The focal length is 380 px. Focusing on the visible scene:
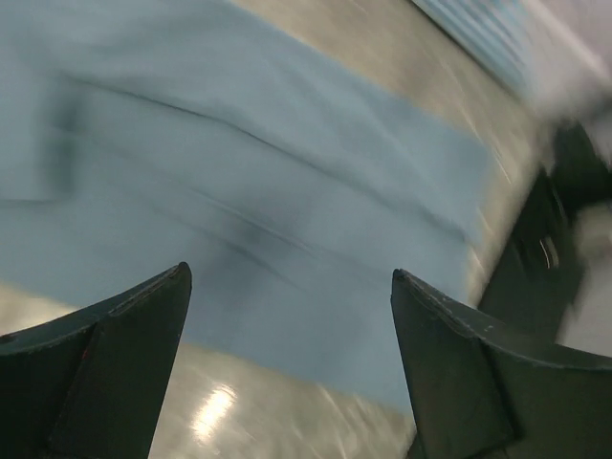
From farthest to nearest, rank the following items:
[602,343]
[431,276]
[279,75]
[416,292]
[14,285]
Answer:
[602,343]
[431,276]
[279,75]
[14,285]
[416,292]

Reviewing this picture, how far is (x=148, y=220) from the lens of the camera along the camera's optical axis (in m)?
0.276

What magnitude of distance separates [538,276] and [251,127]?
360 mm

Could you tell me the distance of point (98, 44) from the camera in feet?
0.931

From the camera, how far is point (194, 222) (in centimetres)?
28.8

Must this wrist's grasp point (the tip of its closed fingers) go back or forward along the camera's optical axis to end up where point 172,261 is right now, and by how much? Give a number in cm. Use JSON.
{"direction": "forward", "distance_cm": 12.9}

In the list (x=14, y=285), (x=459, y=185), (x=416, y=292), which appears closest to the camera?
(x=416, y=292)

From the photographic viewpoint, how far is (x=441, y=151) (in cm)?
40.0

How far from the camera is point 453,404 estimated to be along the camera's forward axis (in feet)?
0.284

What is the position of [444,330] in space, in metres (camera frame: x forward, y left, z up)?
(0.092, -0.035, -0.024)

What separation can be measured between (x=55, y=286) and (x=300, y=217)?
18.7 centimetres

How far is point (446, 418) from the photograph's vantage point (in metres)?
0.091

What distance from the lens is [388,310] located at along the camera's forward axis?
34.4cm

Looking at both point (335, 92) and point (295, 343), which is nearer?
point (295, 343)

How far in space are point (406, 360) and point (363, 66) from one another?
1.082 feet

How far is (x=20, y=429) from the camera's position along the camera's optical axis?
0.064 m

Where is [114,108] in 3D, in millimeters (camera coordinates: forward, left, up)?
(280, 143, 93)

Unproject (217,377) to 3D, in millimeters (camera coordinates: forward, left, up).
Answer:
(280, 65, -109)

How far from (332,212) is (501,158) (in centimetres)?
23.7

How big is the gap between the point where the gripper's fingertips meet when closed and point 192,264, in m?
0.155

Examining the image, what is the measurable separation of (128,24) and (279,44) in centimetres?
12.7

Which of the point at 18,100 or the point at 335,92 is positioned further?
the point at 335,92

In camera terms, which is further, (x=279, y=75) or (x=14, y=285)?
(x=279, y=75)

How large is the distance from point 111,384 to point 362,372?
269 millimetres

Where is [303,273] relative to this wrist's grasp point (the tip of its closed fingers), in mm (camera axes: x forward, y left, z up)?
(168, -5, -18)

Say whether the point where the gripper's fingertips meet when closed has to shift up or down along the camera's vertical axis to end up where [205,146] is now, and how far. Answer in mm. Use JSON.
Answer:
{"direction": "up", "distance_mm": 86}

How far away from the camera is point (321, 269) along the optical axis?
32.4 centimetres
